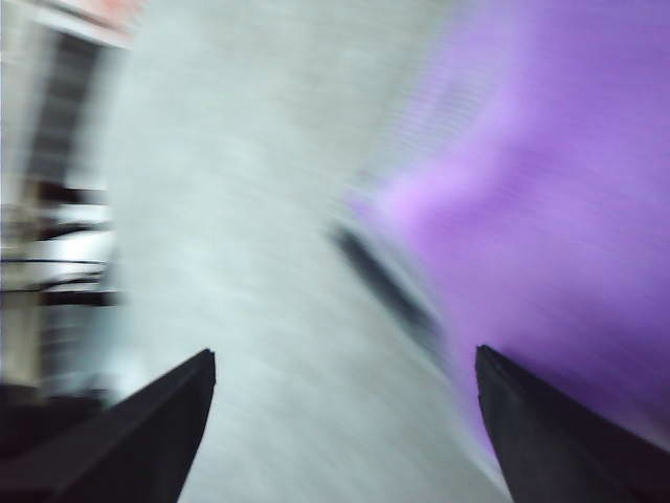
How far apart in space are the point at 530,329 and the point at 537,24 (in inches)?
3.62

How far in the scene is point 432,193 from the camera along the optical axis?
0.168 metres

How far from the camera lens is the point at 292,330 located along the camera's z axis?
23.6 cm

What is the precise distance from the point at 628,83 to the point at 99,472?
143mm

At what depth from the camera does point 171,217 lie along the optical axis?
36.5 cm

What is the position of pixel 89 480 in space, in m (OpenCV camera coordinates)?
(-0.039, 0.035, 0.072)

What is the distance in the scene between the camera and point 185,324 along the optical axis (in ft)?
1.066

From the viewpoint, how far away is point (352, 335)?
204 millimetres

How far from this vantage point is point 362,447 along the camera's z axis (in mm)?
192

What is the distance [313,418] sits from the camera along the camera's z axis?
0.708ft

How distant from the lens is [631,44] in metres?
0.122

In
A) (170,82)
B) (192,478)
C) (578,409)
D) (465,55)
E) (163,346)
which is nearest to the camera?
(578,409)

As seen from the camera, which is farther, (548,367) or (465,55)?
(465,55)

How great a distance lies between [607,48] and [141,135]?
40.9 centimetres

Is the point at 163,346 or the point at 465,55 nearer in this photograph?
the point at 465,55

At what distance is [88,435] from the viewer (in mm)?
82

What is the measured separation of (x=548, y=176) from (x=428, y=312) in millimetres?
60

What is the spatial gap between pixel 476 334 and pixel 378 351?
0.051m

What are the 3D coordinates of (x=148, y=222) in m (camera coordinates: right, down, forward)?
(-0.165, -0.023, 0.401)

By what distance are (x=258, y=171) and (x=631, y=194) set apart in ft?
0.666

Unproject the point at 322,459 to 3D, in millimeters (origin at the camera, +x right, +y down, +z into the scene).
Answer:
(-9, 92, 209)

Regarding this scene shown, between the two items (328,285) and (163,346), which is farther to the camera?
(163,346)

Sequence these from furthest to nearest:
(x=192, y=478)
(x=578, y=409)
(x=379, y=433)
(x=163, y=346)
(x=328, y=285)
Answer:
(x=163, y=346) → (x=192, y=478) → (x=328, y=285) → (x=379, y=433) → (x=578, y=409)
